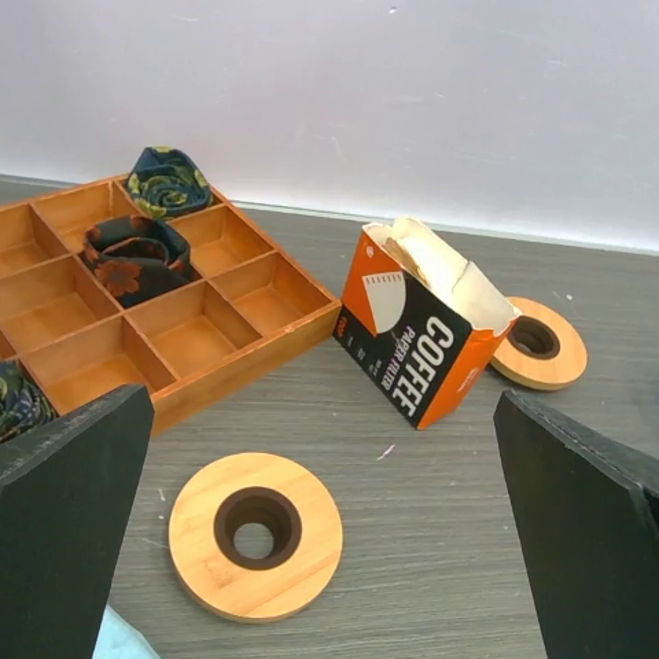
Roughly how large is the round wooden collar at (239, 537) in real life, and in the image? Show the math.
True size ≈ 11.8 cm
Edge pixels: (169, 537), (342, 537)
Apparent size = 342 - 169 = 173 px
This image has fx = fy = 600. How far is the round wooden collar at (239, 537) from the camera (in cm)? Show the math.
Depth = focal length * true size / apparent size = 600 * 11.8 / 173 = 40.9 cm
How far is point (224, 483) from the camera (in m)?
0.426
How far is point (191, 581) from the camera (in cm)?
37.5
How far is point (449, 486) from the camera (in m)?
0.497
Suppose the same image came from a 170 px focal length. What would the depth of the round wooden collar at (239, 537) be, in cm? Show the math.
Depth = focal length * true size / apparent size = 170 * 11.8 / 173 = 11.6 cm
